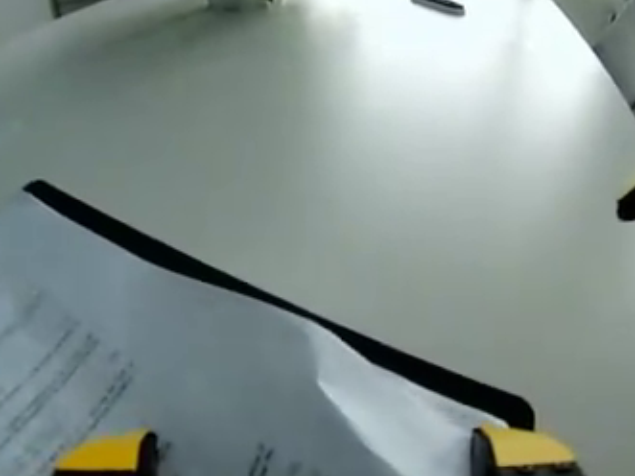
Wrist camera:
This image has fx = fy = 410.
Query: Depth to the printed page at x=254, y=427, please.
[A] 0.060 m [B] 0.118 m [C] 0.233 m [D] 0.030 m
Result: B
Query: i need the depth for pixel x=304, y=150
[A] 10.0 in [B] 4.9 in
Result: A
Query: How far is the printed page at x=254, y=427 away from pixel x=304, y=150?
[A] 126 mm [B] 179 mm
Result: B
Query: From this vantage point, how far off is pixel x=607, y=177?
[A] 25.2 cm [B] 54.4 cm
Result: A
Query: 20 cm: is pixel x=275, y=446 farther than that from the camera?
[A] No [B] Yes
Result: A
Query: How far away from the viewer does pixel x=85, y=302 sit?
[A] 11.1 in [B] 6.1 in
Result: B
